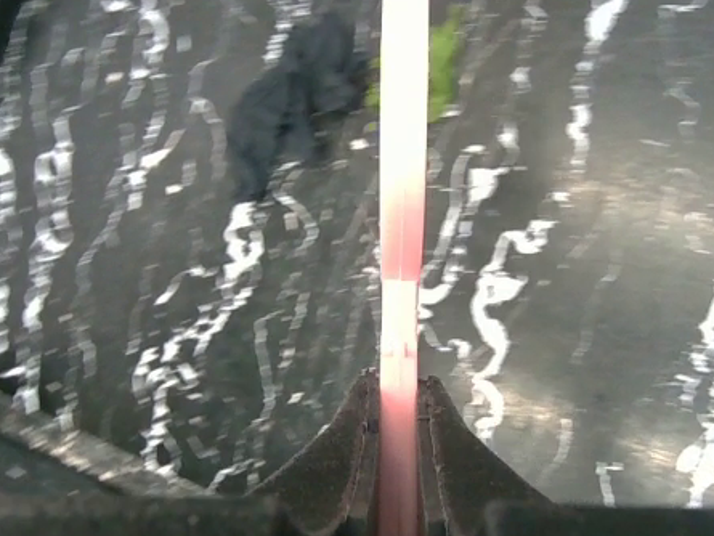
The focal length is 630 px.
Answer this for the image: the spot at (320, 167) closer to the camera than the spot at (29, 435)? yes
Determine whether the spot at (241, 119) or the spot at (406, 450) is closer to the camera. The spot at (406, 450) is the nearer one.
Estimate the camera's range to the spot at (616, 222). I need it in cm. Approximately 33.7 centimeters.
